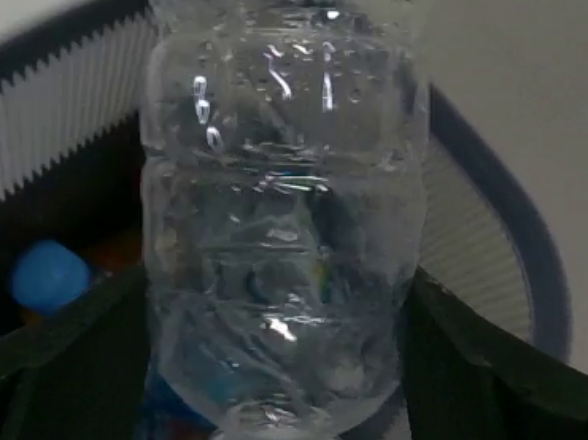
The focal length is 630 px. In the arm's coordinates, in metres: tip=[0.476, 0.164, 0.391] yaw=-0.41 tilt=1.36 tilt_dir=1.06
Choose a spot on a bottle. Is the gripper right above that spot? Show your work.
Bottle: pixel (280, 154)
Spot straight below the gripper: (274, 277)
Error right in the image ≈ -0.010 m
Error up in the image ≈ 0.016 m
Image right, in the arm's axes = (cos(yaw), sin(yaw)) = (cos(-0.41), sin(-0.41)) = (0.917, -0.399)
Image up, in the arm's axes = (-sin(yaw), cos(yaw)) = (0.399, 0.917)
Move = error right × image right + error up × image up = -0.010 × (0.917, -0.399) + 0.016 × (0.399, 0.917) = (-0.003, 0.019) m
New position = tip + move = (0.476, 0.164) + (-0.003, 0.019) = (0.473, 0.183) m
Length of the move = √((-0.003)² + 0.019²) = 0.019 m
Lined up (within 0.02 m)? 0.019 < 0.02, so yes
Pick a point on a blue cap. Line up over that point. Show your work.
Blue cap: pixel (50, 275)
Spot straight below the gripper: (274, 277)
Error right in the image ≈ -0.045 m
Error up in the image ≈ 0.046 m
Image right, in the arm's axes = (cos(yaw), sin(yaw)) = (cos(-0.41), sin(-0.41)) = (0.917, -0.399)
Image up, in the arm's axes = (-sin(yaw), cos(yaw)) = (0.399, 0.917)
Move = error right × image right + error up × image up = -0.045 × (0.917, -0.399) + 0.046 × (0.399, 0.917) = (-0.023, 0.060) m
New position = tip + move = (0.476, 0.164) + (-0.023, 0.060) = (0.453, 0.224) m
Length of the move = √((-0.023)² + 0.060²) = 0.064 m
Already lined up (within 0.02 m)? 0.064 ≥ 0.02, so no
